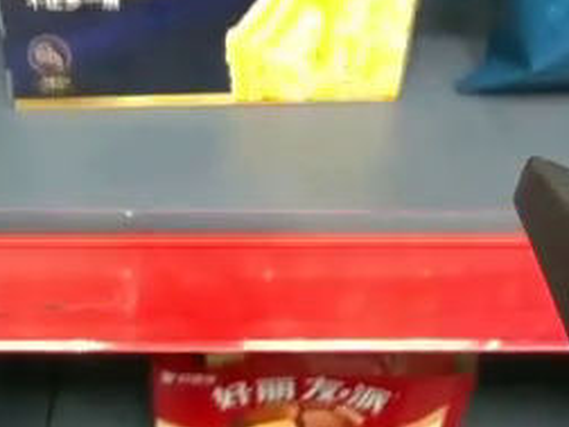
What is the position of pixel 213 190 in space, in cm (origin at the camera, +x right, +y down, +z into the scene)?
(-2.5, -0.8, 25.6)

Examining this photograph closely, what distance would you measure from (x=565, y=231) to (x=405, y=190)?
14.8cm

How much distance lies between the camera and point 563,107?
0.316 m

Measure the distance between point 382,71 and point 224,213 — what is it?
99 millimetres

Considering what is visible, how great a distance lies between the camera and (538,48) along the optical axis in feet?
1.008

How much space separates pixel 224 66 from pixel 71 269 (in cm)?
10.2

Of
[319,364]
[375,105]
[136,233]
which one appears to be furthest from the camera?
[319,364]

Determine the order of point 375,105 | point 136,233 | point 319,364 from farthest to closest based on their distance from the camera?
point 319,364, point 375,105, point 136,233

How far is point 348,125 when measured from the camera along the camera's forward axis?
0.294m

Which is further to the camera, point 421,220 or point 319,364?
point 319,364

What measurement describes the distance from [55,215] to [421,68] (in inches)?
6.98

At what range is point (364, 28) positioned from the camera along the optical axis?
0.289 m

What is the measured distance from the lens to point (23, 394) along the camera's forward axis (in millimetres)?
647

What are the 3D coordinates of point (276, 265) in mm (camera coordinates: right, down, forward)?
(-3, 18, 253)

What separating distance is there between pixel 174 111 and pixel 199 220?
0.220 ft

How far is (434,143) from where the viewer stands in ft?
0.945

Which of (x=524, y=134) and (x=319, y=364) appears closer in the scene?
(x=524, y=134)

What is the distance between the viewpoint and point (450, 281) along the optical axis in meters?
0.261

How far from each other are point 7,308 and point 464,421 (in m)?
0.529

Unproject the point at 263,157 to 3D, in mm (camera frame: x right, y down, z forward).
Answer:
(-9, -21, 274)

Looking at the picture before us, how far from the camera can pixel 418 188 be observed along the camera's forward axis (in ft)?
0.870

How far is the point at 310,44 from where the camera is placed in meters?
0.290
